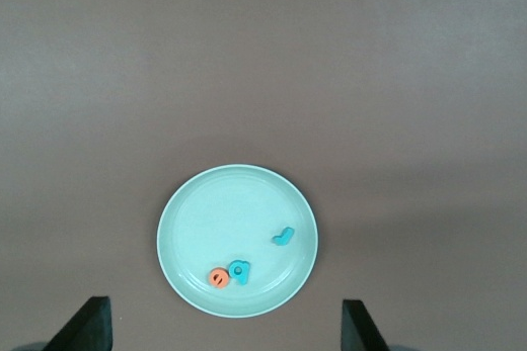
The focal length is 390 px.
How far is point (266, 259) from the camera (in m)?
0.51
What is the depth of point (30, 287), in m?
0.51
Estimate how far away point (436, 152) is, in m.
0.51
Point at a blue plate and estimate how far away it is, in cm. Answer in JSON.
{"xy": [238, 211], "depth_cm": 50.2}
